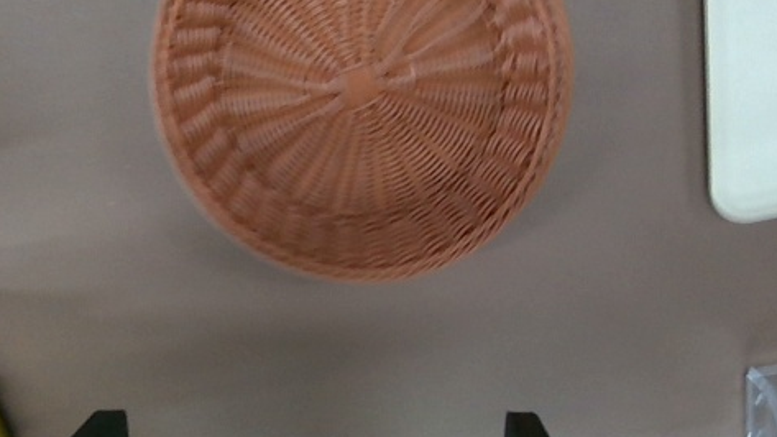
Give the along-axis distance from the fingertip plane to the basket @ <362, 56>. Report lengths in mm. 338
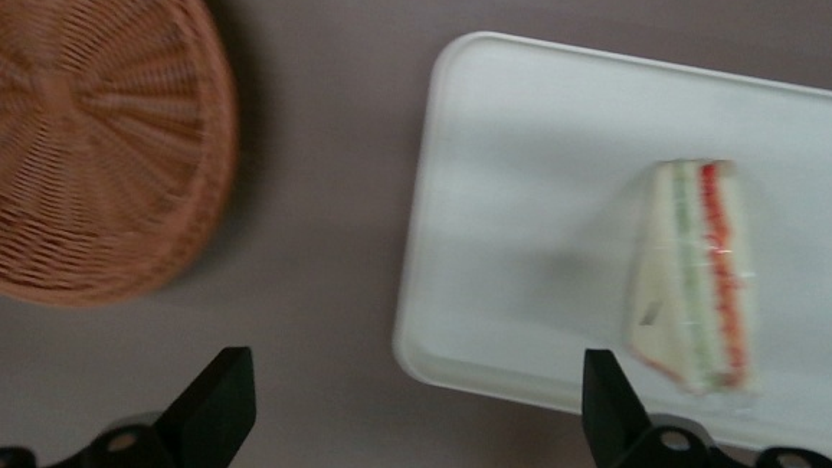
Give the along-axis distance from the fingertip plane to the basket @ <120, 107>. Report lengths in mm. 244
